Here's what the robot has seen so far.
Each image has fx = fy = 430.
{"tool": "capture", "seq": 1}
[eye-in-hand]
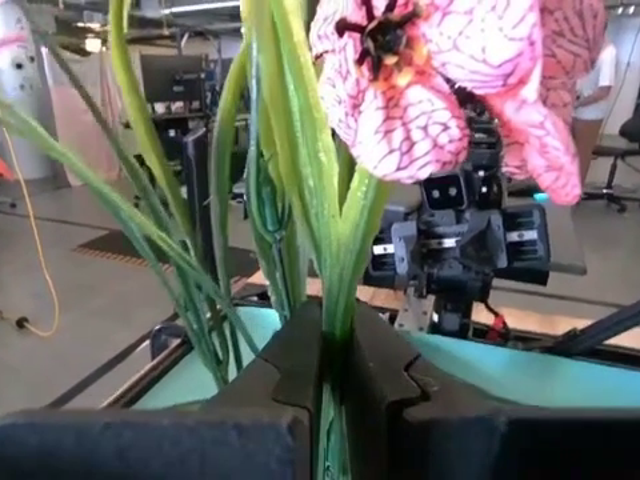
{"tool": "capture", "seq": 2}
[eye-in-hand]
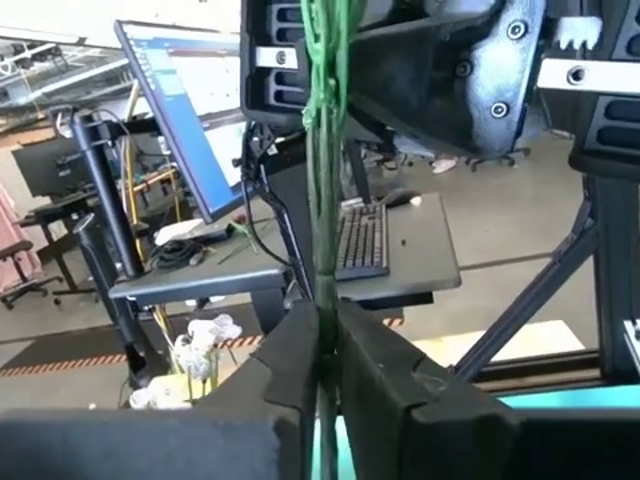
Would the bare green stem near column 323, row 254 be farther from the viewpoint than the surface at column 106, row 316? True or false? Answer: False.
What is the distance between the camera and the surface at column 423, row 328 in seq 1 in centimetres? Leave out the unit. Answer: 69.5
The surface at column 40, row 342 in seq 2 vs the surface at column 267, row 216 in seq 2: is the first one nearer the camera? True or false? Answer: False.
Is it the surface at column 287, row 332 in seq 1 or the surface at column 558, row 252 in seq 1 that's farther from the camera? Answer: surface at column 558, row 252 in seq 1
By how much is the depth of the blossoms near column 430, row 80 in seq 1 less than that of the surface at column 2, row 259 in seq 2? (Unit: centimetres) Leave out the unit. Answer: 445.2
